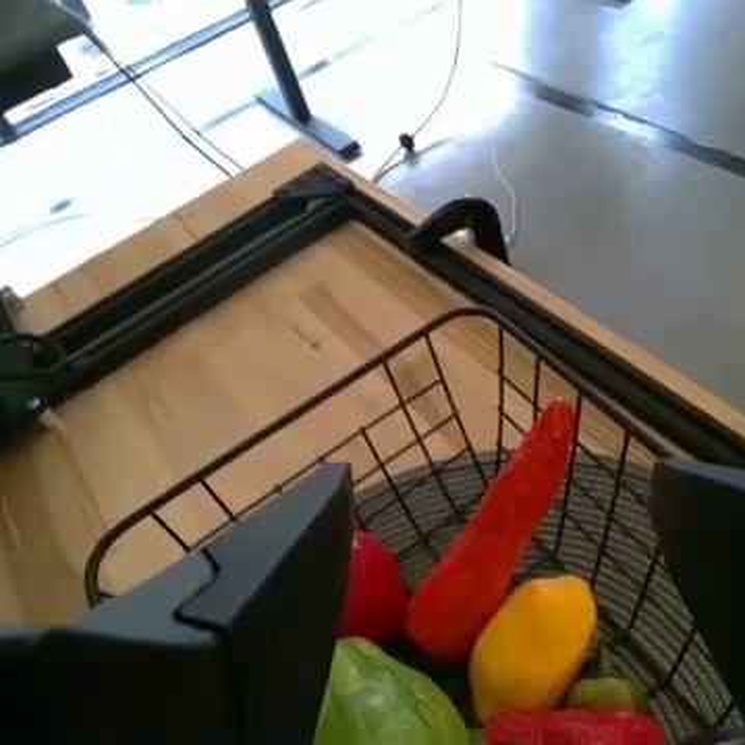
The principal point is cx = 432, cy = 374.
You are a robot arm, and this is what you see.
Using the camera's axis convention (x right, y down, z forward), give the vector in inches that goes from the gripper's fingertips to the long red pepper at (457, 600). [-0.2, 3.6, 8.4]
